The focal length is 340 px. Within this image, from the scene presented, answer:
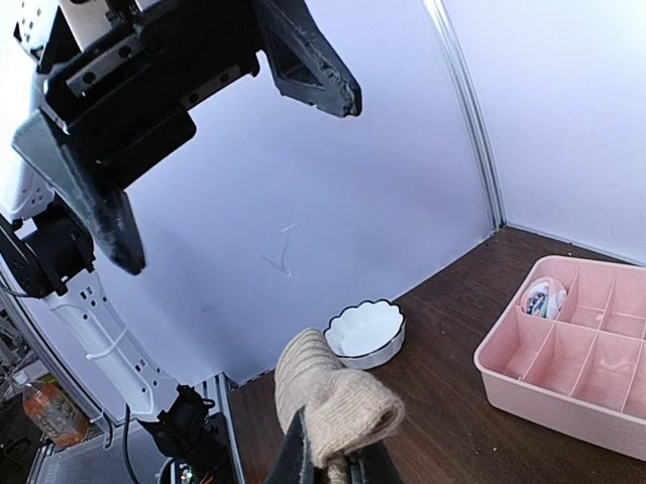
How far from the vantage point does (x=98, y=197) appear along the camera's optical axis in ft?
0.33

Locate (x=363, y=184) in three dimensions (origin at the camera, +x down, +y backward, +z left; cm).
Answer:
(-10.7, -64.9, -6.9)

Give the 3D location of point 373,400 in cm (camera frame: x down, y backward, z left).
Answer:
(3.5, -6.8, -1.0)

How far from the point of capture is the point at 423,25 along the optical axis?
610 millimetres

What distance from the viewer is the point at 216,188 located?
557mm

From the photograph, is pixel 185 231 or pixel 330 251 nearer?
pixel 185 231

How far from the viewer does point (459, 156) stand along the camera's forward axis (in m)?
0.71

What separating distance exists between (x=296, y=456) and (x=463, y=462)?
1.183 feet

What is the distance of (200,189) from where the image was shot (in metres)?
0.55

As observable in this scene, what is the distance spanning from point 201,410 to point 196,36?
1.423ft

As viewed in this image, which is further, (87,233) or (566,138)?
(566,138)

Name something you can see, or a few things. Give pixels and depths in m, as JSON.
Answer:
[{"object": "pink tray", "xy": [545, 402], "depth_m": 0.274}, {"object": "tan sock", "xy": [334, 402], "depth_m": 0.073}]

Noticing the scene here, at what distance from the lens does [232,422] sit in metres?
0.50

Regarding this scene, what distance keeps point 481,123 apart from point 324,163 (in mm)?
381

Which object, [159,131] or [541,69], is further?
[541,69]

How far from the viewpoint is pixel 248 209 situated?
586 mm

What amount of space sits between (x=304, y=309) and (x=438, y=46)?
2.049 feet

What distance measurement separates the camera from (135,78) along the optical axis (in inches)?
4.99
